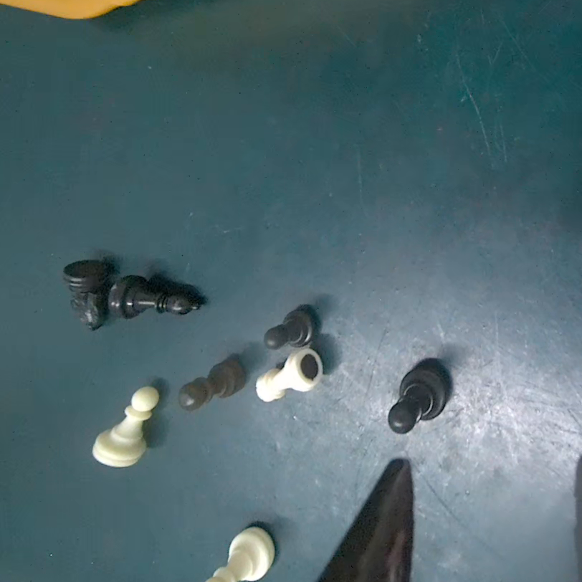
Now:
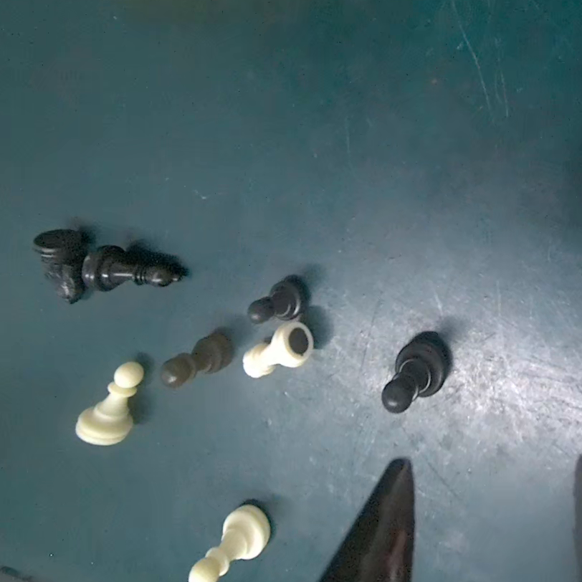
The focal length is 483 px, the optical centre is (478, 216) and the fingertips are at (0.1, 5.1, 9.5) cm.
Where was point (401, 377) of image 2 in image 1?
[405, 400]
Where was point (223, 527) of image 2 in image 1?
[229, 548]
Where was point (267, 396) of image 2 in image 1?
[277, 420]
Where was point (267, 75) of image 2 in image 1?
[288, 122]
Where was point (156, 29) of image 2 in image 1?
[187, 78]
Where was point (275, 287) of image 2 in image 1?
[289, 315]
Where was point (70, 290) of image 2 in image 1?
[93, 317]
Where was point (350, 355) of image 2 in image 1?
[357, 380]
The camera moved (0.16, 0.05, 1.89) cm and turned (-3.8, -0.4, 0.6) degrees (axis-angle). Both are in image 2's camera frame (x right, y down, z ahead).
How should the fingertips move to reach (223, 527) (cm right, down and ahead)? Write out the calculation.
In image 1: (229, 548)
Lens distortion: small, but non-square pixels can throw off triangulation
Depth ≈ 22.5 cm
Right of the camera ≈ -12.0 cm
Down from the camera ≈ 13.5 cm
Offset = (right, down, depth) - fingertips = (-12.0, 13.5, 22.5) - (0.1, 5.1, 9.5) = (-12.1, 8.4, 13.0) cm
Between the fingers? no
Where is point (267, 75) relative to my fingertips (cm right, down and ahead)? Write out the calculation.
In image 1: (288, 122)
Lens distortion: small
Without the rotation = (288, 122) rotated by (3.8, 0.4, -0.6) degrees = (288, 91)
Parallax in x = 288 - 267 = 21 px
Pixels from centre = 288 - 478 = -190 px
Depth = (focal length × move right - pixels from centre × move ahead) / parallax = (483 × 0.16 - (-190) × 1.89) / 21 = (77.28 - (-359.1)) / 21 = 436.38 / 21 = 20.8 cm
Right of the camera ≈ -9.1 cm
Down from the camera ≈ -5.7 cm
Offset = (right, down, depth) - fingertips = (-9.1, -5.7, 20.8) - (0.1, 5.1, 9.5) = (-9.2, -10.8, 11.3) cm
Between the fingers? no
